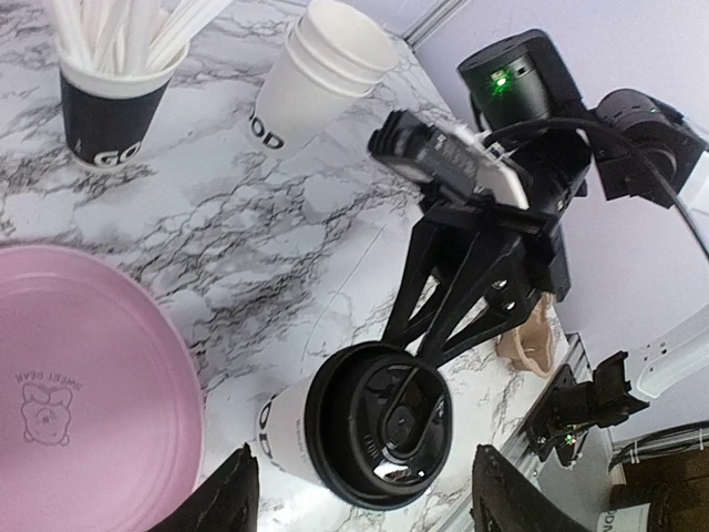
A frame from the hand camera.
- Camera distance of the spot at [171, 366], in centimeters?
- The z-distance from the camera to the spot at [171, 366] is 21.0 cm.
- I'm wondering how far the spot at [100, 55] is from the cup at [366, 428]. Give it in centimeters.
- The distance from the cup at [366, 428] to the spot at [100, 55] is 24.8 cm.
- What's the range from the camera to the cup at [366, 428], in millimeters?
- The camera is separated from the cup at [366, 428] by 154 mm.
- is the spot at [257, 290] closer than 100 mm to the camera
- No.
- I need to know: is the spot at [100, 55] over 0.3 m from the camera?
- No.
